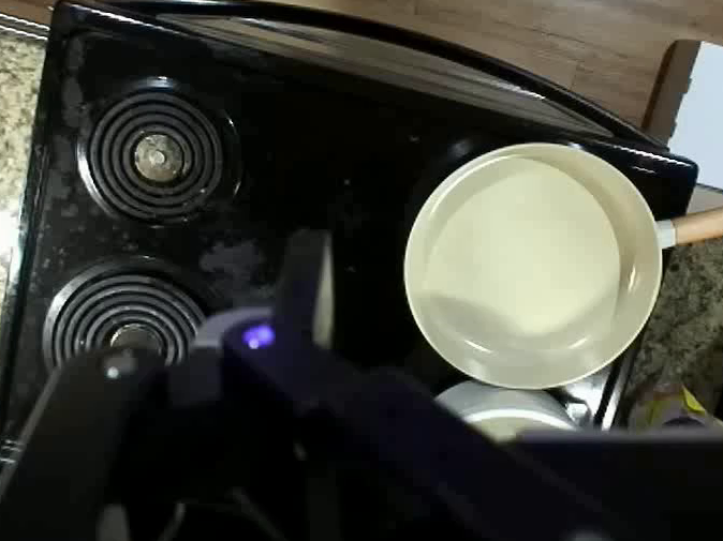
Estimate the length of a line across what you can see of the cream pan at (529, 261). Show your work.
Physical span ≈ 22.9 cm
Opposite edges: (514, 146), (647, 316)
Span in the image = √((647 - 514)² + (316 - 146)²) = 216 px
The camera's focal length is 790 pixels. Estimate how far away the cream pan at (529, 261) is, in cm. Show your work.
Distance = focal length × physical span / span in the image = 790 × 22.9 / 216 = 83.8 cm
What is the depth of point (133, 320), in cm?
82.3
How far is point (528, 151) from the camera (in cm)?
78.5
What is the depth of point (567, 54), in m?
2.087
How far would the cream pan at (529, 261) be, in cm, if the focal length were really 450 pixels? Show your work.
Distance = focal length × physical span / span in the image = 450 × 22.9 / 216 = 47.7 cm
